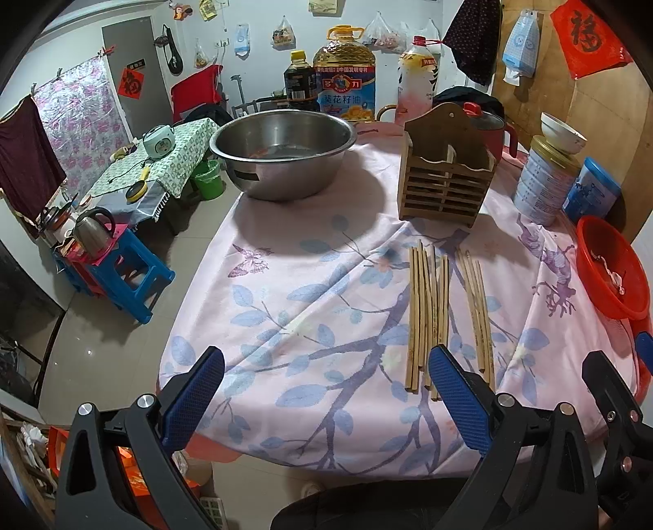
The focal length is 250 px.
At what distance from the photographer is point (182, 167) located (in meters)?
1.36

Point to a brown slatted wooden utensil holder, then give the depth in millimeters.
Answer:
(447, 175), 326 millimeters

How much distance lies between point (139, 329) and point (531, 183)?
175.7 centimetres

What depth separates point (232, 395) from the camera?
241 millimetres

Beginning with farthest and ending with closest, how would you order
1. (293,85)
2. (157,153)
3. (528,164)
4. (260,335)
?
(157,153), (293,85), (528,164), (260,335)

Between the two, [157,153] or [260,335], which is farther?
[157,153]

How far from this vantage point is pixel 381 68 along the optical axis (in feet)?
5.85

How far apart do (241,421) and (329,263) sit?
238mm

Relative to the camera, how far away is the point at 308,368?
0.27m

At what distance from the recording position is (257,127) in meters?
0.47

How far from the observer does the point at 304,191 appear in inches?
16.58

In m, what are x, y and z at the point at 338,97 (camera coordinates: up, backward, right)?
(0.461, -0.521, 0.026)

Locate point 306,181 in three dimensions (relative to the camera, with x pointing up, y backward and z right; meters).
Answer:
(0.161, -0.398, -0.035)

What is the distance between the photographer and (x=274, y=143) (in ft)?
1.66

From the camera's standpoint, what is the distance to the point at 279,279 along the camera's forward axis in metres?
0.34

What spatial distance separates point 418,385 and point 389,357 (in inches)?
1.86

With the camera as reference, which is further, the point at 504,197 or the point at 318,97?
the point at 318,97

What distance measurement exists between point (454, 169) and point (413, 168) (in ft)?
0.21

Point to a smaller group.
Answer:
(477, 309)
